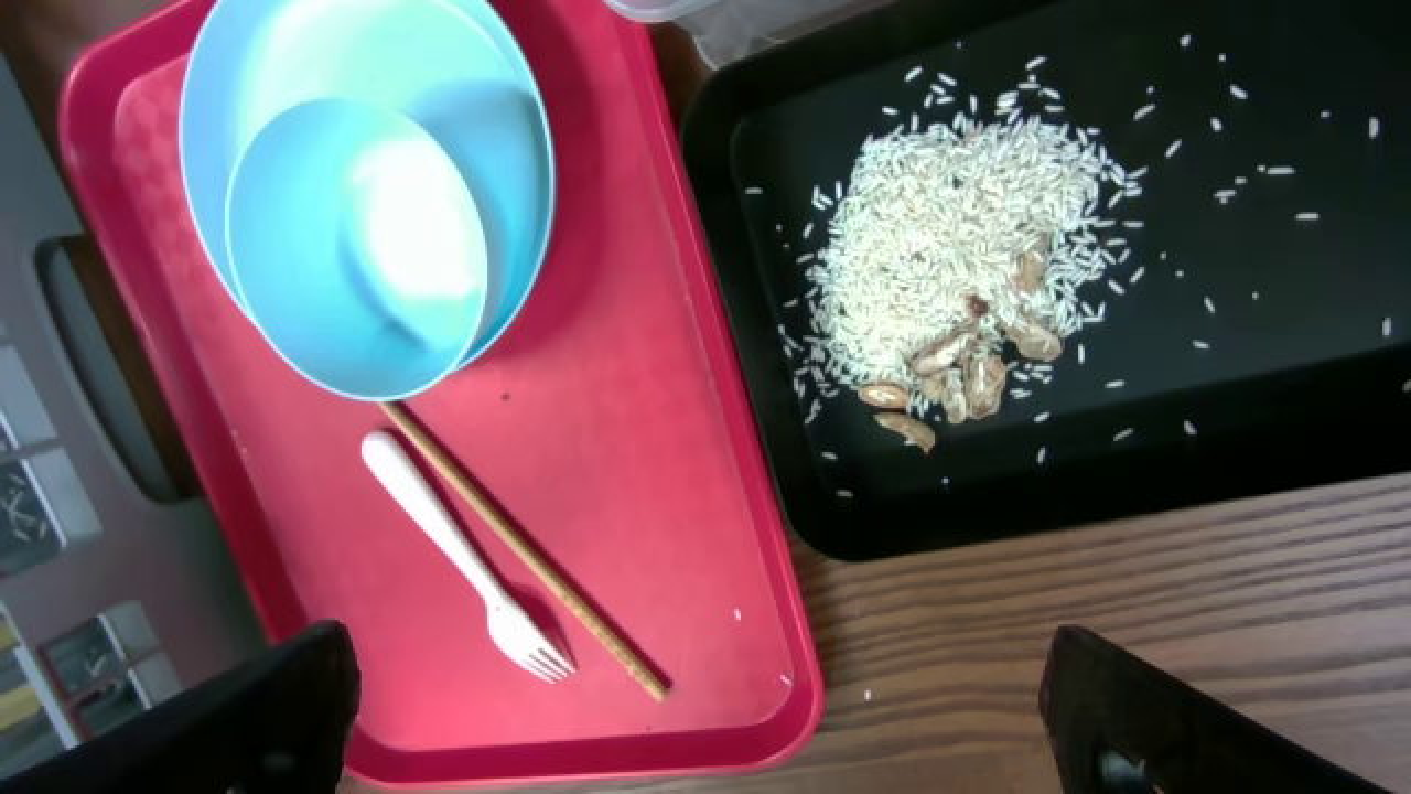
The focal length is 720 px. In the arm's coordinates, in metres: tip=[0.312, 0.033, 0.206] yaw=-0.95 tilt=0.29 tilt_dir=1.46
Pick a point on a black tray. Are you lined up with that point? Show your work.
Black tray: at (1290, 398)
Spot straight below the gripper: (812, 362)
Offset right in the picture: about 0.174 m
Offset up in the picture: about -0.004 m
Picture right, in the arm's axes = (cos(yaw), sin(yaw)) = (cos(-0.95), sin(-0.95)) = (0.582, -0.813)
Picture up, in the arm's axes = (-sin(yaw), cos(yaw)) = (0.813, 0.582)
Move = offset right * picture right + offset up * picture up = 0.174 * (0.582, -0.813) + (-0.004) * (0.813, 0.582) = (0.098, -0.144) m
Target = tip + move = (0.312, 0.033) + (0.098, -0.144) = (0.410, -0.111) m
Distance to move = sqrt(0.098^2 + (-0.144)^2) = 0.174 m
Lined up (within 0.02 m)? 0.174 >= 0.02, so no
